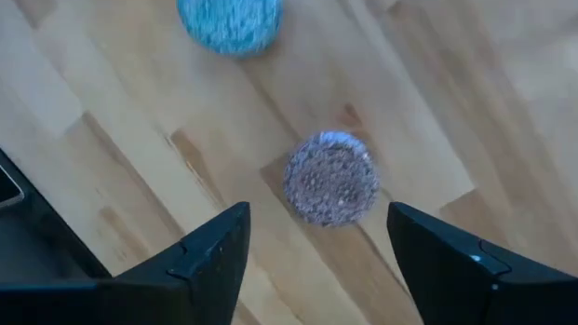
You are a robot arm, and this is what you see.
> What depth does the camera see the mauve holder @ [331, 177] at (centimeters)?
about 19.1 centimetres
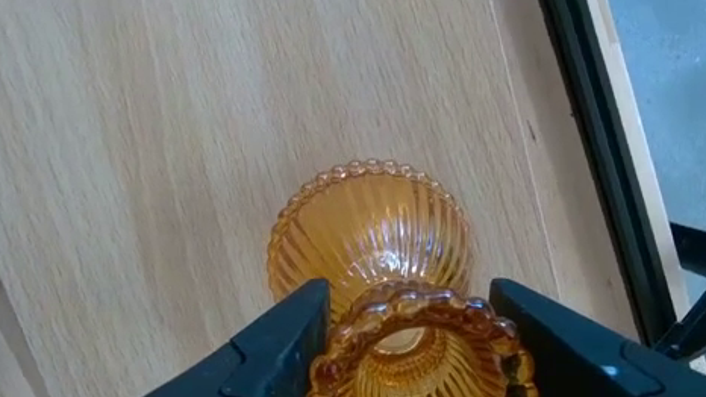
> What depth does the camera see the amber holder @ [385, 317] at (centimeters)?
about 8.8 centimetres
